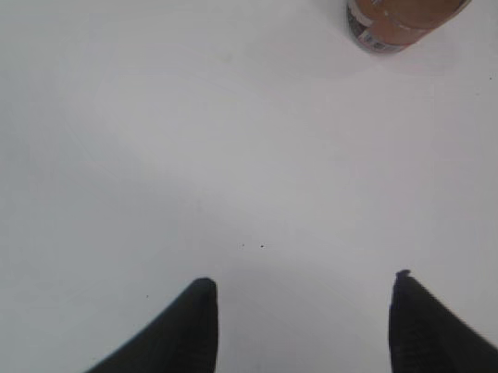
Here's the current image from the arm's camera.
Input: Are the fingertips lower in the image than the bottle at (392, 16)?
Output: yes
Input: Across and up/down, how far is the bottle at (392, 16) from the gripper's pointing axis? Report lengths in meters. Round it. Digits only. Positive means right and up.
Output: 0.05, 0.07
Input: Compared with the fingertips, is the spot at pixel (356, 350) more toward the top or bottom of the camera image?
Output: bottom
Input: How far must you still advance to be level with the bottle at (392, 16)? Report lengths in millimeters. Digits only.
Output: 187
